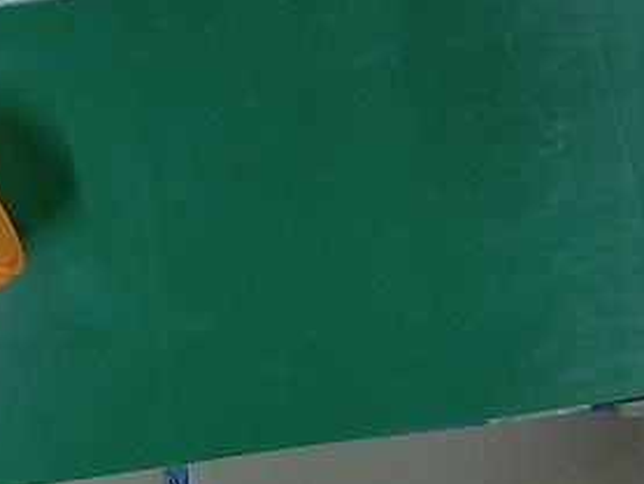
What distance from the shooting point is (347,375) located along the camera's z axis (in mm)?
338

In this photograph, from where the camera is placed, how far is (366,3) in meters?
0.310

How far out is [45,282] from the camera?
1.041ft

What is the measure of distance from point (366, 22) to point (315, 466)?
0.187m

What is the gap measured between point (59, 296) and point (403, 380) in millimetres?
108

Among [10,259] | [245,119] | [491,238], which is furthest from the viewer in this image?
[491,238]

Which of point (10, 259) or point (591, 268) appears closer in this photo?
point (10, 259)

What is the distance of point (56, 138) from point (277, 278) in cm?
7.8

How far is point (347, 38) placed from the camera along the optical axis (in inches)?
12.26

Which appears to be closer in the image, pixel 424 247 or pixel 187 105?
pixel 187 105

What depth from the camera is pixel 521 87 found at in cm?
32.3

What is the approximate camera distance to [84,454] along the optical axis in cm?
33.2

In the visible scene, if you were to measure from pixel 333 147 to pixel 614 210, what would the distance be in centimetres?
8.7

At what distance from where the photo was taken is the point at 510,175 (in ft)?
1.081

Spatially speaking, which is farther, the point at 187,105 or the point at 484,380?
the point at 484,380

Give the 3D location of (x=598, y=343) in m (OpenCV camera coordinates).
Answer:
(0.084, 0.031, 0.347)

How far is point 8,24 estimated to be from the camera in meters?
0.296

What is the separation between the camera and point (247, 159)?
0.316m

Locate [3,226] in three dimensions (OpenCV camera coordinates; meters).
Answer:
(-0.090, -0.004, 0.300)

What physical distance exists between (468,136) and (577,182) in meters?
0.037

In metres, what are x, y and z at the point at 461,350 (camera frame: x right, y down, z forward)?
(0.042, 0.033, 0.341)

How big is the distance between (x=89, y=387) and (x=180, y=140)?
81 mm

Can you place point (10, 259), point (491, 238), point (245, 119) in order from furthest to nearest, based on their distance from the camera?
1. point (491, 238)
2. point (245, 119)
3. point (10, 259)
